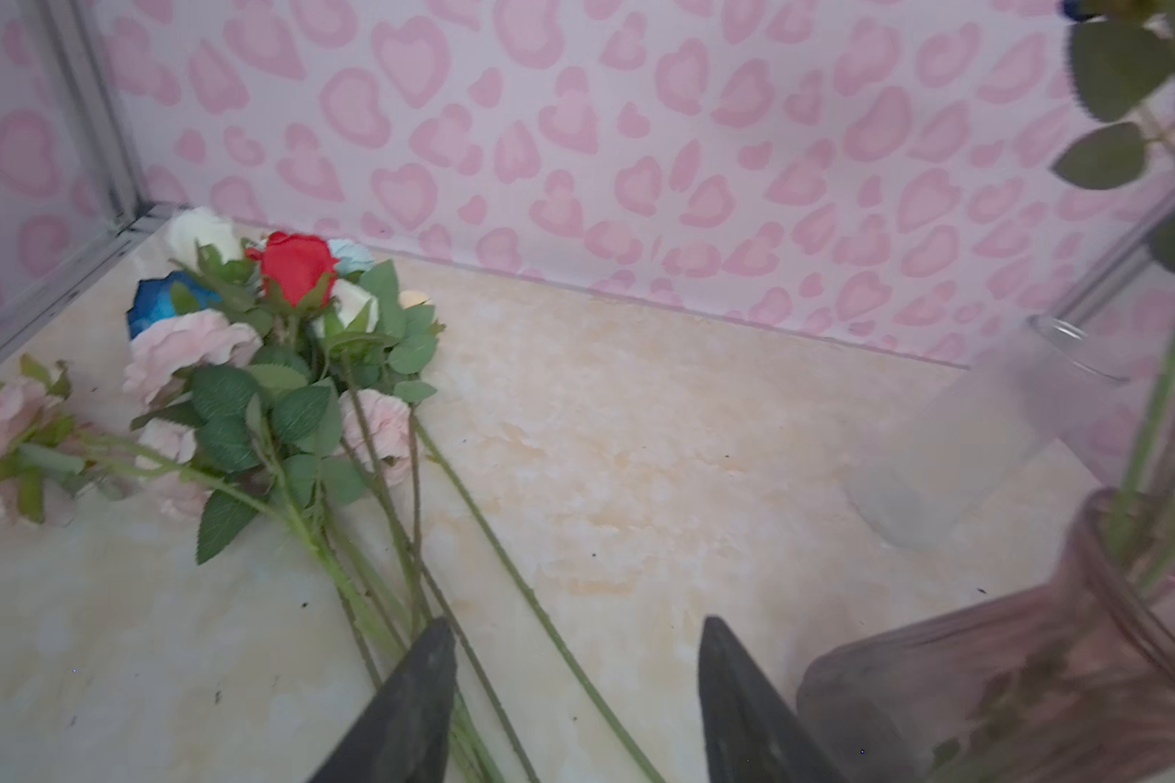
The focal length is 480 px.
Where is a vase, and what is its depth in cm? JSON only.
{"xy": [1048, 694], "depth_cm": 19.6}
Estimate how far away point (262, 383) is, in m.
0.32
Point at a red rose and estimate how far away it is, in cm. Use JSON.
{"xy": [296, 259], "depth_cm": 34.0}
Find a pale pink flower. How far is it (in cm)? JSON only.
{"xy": [185, 340], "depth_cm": 29.7}
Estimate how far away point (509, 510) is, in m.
0.37
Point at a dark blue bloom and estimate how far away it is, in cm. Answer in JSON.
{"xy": [152, 304], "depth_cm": 35.8}
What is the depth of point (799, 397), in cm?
56.1
